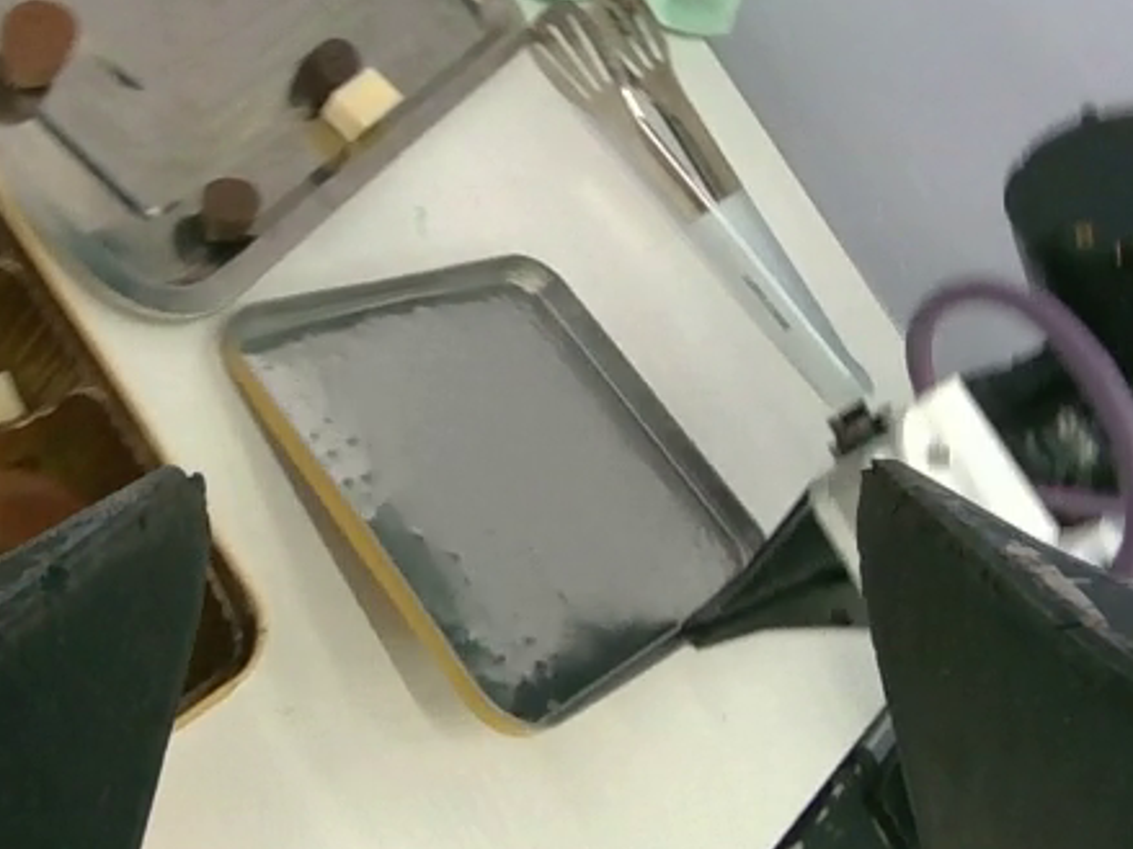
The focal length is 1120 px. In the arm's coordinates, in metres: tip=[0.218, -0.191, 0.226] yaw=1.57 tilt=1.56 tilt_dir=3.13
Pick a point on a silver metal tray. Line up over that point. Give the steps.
Silver metal tray: pixel (538, 514)
Spot straight below the gripper: (27, 841)
Offset right in the image ≈ 0.164 m
Offset up in the image ≈ 0.150 m
Image right, in the arm's axes = (cos(yaw), sin(yaw)) = (cos(1.57), sin(1.57)) = (0.001, 1.000)
Image up, in the arm's axes = (-sin(yaw), cos(yaw)) = (-1.000, 0.001)
Move = offset right × image right + offset up × image up = 0.164 × (0.001, 1.000) + 0.150 × (-1.000, 0.001) = (-0.150, 0.164) m
Goal = tip + move = (0.218, -0.191) + (-0.150, 0.164) = (0.068, -0.027) m
Length of the move = √((-0.150)² + 0.164²) = 0.222 m
Lined up already (within 0.02 m)? 0.222 ≥ 0.02, so no
